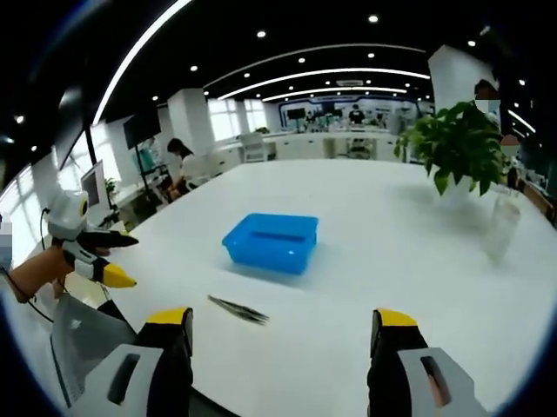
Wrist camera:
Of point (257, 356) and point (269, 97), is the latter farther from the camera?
yes
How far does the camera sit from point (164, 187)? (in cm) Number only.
211.0
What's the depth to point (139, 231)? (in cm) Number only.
60.0
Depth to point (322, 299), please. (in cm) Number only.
26.4
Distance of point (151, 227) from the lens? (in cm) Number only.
61.1
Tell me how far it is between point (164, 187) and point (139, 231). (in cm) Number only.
187.5
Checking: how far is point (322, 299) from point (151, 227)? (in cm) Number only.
68.5
